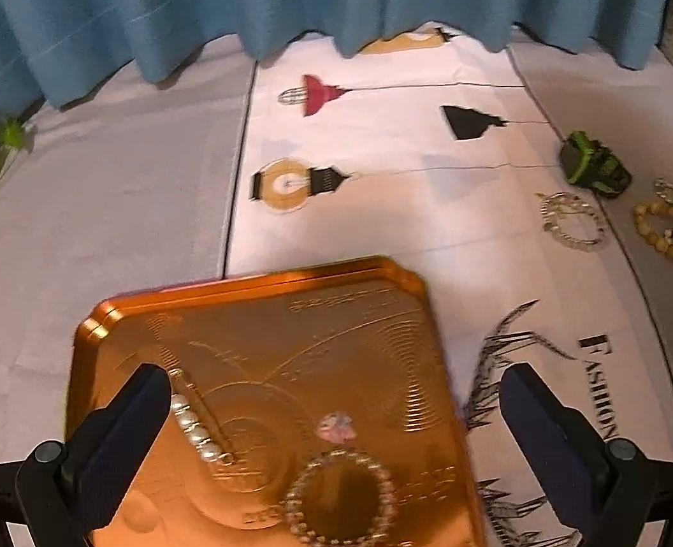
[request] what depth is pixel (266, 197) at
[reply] Approximately 31.4cm
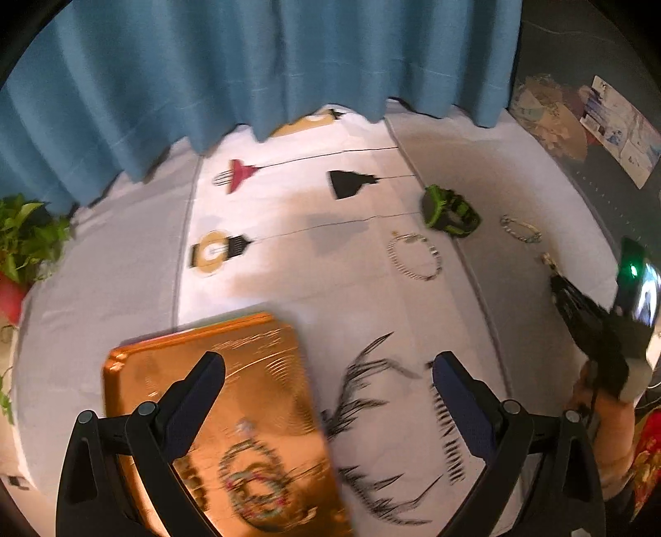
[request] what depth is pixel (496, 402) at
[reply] Approximately 6.6cm
